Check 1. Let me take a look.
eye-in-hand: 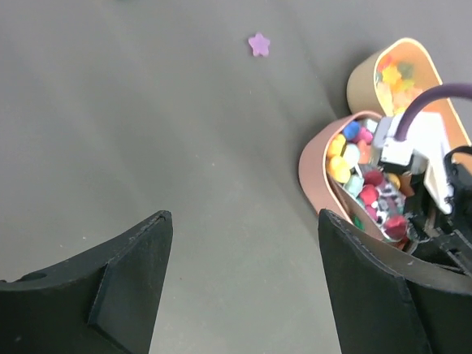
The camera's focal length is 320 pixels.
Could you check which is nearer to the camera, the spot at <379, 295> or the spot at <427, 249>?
the spot at <379, 295>
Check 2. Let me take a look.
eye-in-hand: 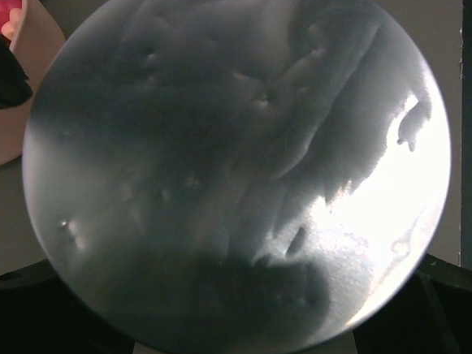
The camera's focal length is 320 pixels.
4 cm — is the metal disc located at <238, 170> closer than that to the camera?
no
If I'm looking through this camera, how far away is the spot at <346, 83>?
roughly 6.3 cm
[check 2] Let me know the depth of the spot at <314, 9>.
roughly 6.8 cm
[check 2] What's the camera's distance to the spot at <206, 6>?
roughly 6.9 cm
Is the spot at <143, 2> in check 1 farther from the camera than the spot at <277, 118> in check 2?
yes
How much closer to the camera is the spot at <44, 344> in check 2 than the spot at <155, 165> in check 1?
17.8 cm
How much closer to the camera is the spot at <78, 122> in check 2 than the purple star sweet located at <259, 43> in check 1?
22.4 cm
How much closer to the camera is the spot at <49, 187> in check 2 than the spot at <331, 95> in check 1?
26.1 cm
